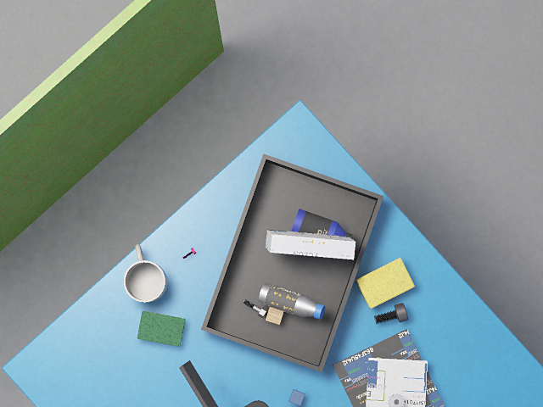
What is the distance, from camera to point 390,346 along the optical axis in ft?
12.329

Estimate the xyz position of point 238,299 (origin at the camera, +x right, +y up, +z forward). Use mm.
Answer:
(-68, -199, 3779)

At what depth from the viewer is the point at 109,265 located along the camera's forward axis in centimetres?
458.7

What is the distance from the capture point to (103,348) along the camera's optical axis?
3776mm

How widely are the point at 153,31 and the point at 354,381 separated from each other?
0.825 m

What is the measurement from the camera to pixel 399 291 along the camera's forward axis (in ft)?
12.289

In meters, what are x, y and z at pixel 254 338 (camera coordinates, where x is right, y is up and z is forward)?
(-0.036, -0.280, 3.774)

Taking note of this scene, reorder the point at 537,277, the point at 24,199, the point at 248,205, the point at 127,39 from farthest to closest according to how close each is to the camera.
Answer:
the point at 537,277 → the point at 24,199 → the point at 248,205 → the point at 127,39

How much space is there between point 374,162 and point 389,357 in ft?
3.101

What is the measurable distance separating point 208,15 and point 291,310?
2.260ft

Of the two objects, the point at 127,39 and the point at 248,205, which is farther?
the point at 248,205

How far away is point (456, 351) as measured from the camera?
3.777m

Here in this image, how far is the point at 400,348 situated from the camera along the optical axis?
12.328ft

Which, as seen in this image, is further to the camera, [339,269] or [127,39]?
[339,269]

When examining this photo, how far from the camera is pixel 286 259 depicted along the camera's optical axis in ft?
12.412

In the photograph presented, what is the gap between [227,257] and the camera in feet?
12.176

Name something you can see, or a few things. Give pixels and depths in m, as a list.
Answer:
- bottle (290, 302): 3.707 m
- mug (145, 279): 3.779 m

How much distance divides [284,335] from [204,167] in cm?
92.4
